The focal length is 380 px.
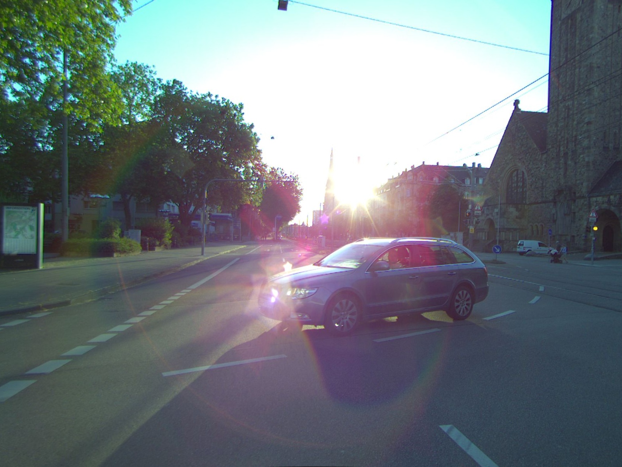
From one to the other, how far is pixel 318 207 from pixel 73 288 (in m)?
61.6

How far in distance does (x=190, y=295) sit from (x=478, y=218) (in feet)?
191

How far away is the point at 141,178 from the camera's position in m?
42.6

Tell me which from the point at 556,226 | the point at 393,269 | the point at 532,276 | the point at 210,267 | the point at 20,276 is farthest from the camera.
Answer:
the point at 556,226

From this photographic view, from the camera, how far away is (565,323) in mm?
6927

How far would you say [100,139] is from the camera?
158ft

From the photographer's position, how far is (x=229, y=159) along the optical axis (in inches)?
2118

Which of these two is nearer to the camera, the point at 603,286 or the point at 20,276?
the point at 20,276

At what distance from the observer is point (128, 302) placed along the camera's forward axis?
350 inches

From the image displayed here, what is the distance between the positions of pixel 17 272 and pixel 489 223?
6124 cm

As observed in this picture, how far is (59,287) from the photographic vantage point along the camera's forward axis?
10182 millimetres

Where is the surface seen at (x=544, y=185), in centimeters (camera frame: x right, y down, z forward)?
(3108, -610, 5049)

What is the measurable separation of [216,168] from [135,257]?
2709 centimetres

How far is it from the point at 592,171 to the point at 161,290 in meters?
50.5

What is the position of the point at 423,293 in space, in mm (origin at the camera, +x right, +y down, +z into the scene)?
(1974, 1007, 6679)

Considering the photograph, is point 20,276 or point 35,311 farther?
point 20,276

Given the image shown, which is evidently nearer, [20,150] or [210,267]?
[210,267]

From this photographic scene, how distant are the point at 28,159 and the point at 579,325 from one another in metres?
63.3

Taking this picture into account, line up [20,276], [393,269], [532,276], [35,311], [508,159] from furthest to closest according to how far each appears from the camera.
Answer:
[508,159]
[532,276]
[20,276]
[35,311]
[393,269]

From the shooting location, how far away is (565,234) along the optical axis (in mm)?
46577

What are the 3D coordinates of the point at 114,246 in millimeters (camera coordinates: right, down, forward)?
(-11822, 783, 23224)

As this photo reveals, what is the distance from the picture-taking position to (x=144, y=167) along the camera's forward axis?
43.6 meters

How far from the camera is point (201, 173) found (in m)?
46.5
